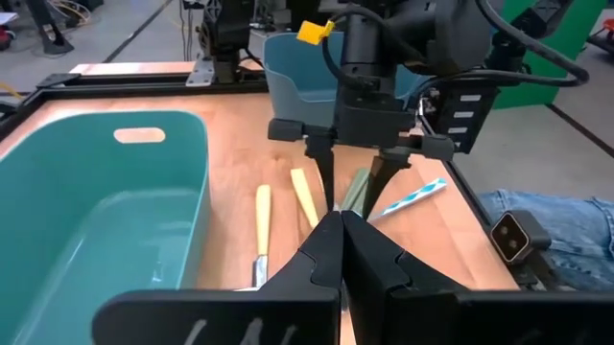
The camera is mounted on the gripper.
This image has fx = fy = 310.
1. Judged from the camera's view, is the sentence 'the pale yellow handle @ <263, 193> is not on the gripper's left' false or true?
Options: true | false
false
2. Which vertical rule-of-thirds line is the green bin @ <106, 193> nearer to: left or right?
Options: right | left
left
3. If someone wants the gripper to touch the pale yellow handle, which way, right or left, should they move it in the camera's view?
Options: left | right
left
